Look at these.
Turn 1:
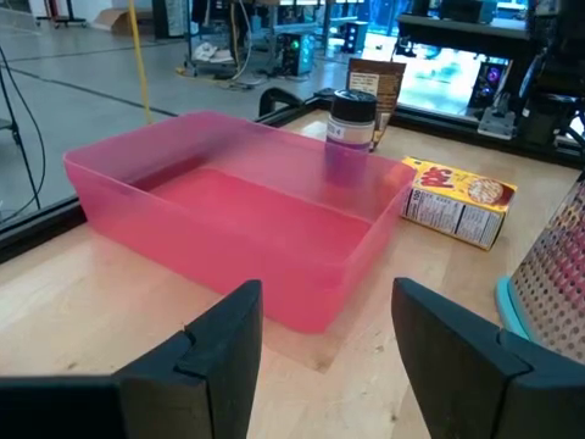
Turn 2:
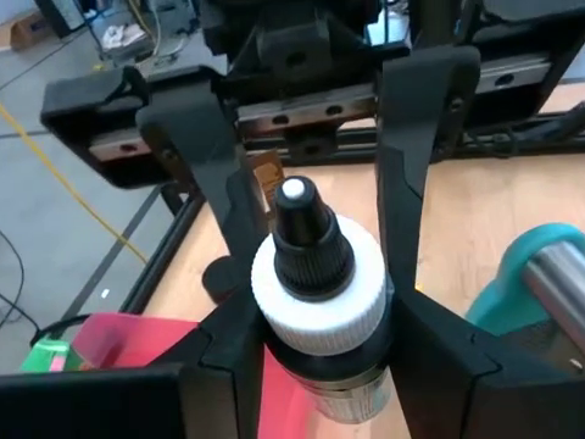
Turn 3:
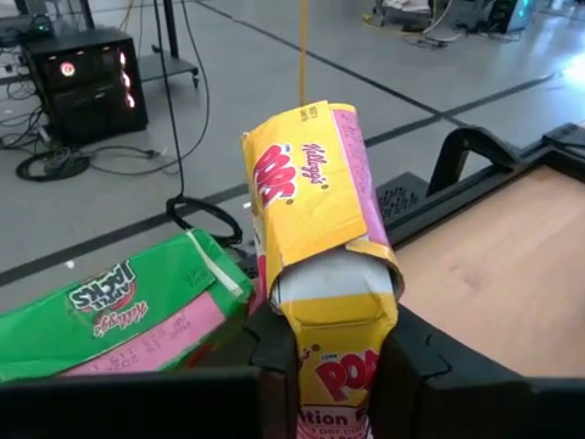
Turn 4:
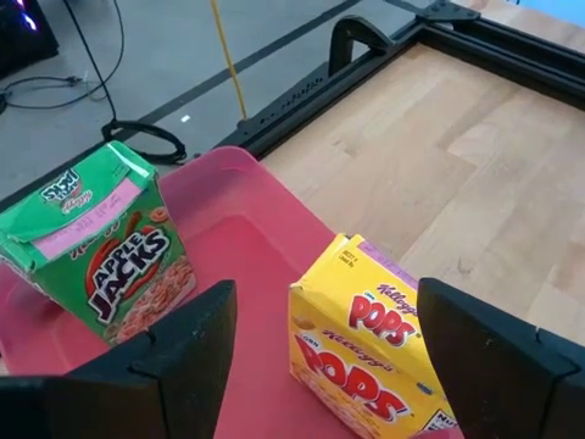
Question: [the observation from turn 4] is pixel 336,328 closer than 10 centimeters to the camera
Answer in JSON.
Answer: {"estimate": false}

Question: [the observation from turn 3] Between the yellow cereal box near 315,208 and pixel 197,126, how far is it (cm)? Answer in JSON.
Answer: {"estimate_cm": 231.5}

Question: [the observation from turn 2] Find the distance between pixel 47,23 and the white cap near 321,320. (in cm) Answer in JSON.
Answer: {"estimate_cm": 673.9}

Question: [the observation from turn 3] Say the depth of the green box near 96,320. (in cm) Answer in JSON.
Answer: {"estimate_cm": 11.3}

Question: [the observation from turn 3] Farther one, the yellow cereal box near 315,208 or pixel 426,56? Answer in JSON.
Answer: {"estimate": "pixel 426,56"}

